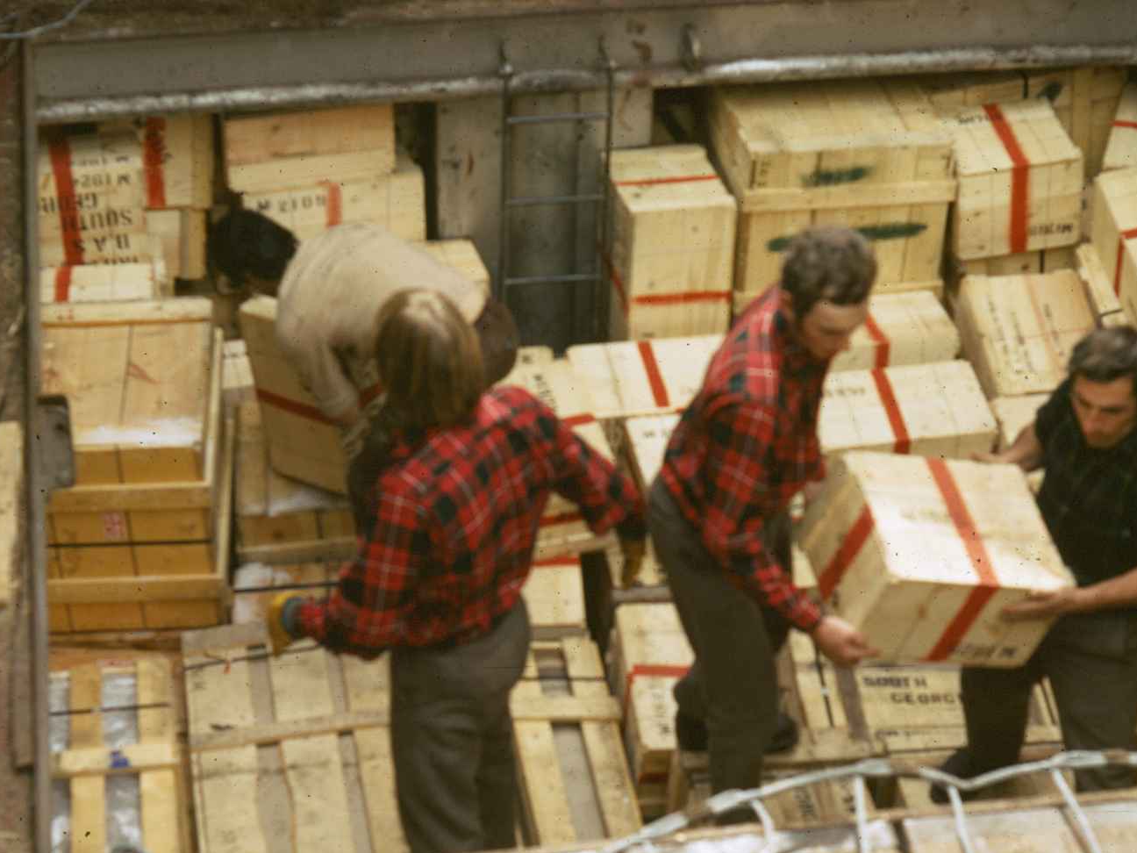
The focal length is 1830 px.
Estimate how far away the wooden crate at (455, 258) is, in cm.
819.5
